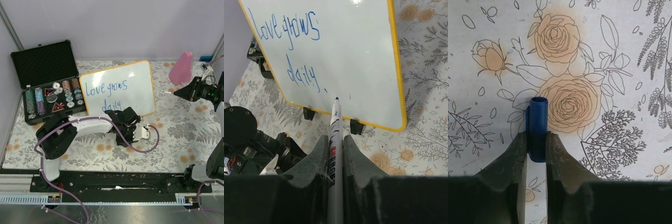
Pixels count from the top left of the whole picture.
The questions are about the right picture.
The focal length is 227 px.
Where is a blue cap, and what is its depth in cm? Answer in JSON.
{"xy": [538, 112], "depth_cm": 13.5}
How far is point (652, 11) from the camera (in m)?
0.127
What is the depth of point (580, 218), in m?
0.040
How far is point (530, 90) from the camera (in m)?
0.139
